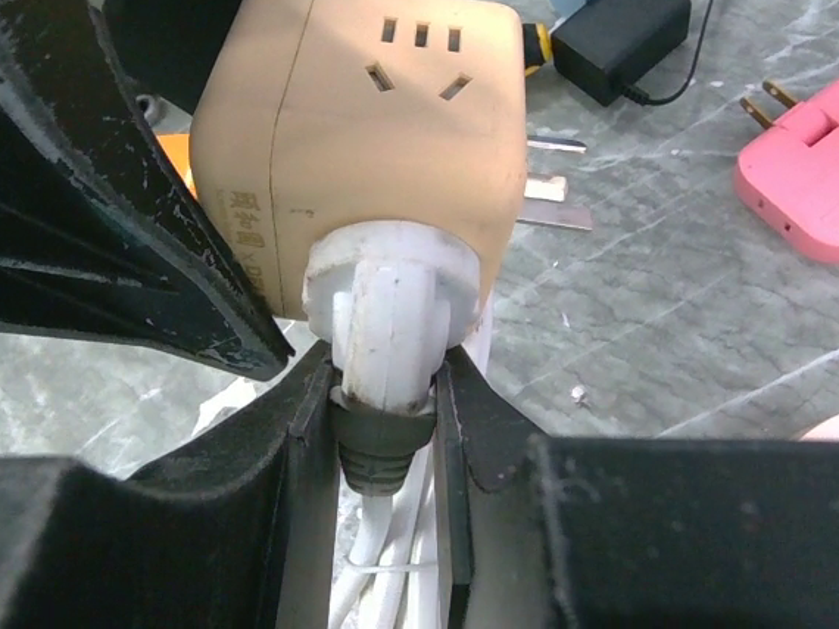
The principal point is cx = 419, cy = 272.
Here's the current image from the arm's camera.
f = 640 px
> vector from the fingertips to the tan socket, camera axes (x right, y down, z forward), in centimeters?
(-0.4, -4.3, -4.2)
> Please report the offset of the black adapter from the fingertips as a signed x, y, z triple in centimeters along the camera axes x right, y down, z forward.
(9.2, -12.0, 11.6)
